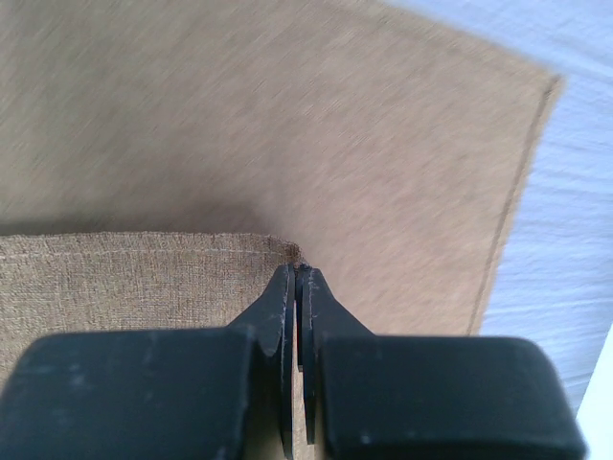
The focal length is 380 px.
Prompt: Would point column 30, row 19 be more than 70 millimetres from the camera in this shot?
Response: Yes

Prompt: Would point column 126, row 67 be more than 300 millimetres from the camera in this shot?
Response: No

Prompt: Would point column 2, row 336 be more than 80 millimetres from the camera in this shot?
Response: Yes

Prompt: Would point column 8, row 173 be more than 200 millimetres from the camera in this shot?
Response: No

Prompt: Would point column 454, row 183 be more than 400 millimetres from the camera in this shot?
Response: No

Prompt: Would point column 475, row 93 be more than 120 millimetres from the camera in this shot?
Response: Yes

